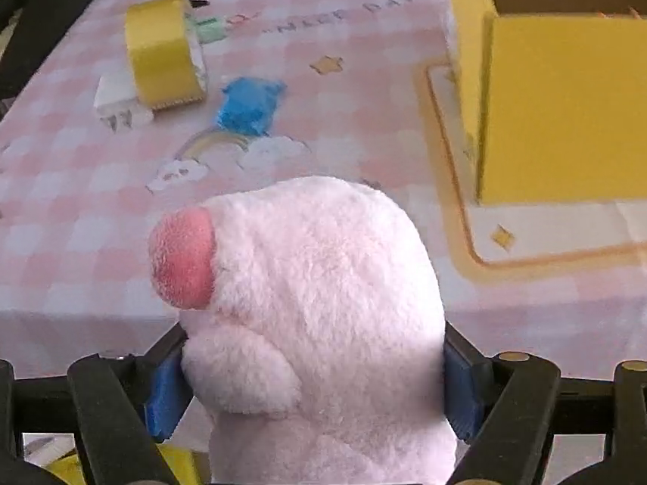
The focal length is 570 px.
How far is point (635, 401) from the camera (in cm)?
7.2
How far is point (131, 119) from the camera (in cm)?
40.5
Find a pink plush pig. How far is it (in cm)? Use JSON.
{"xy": [321, 345], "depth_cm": 10.5}
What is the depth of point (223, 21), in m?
0.490
